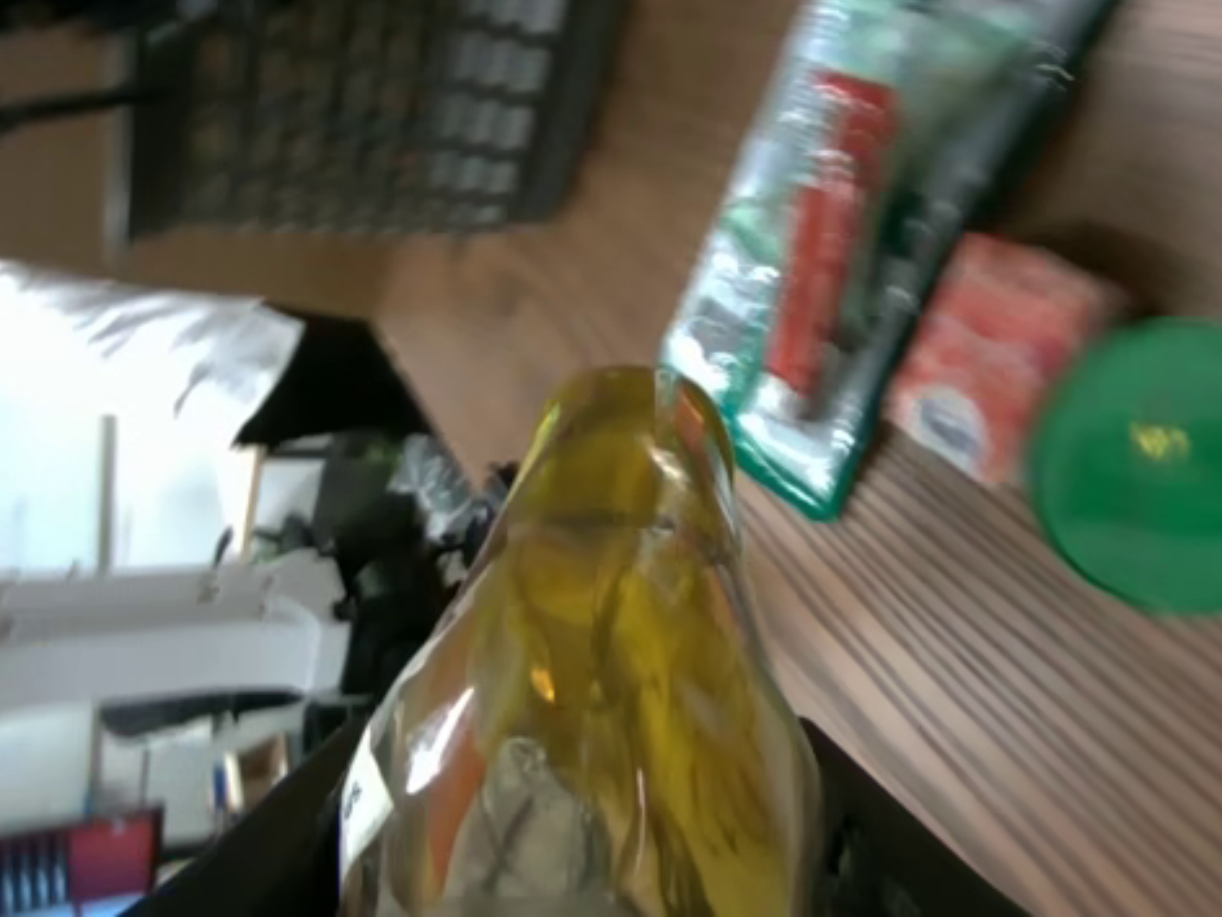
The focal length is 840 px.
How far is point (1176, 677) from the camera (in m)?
0.26
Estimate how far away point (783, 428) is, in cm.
38.4
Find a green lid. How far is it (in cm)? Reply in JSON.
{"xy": [1207, 464], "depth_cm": 17.7}
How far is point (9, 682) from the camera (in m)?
0.37
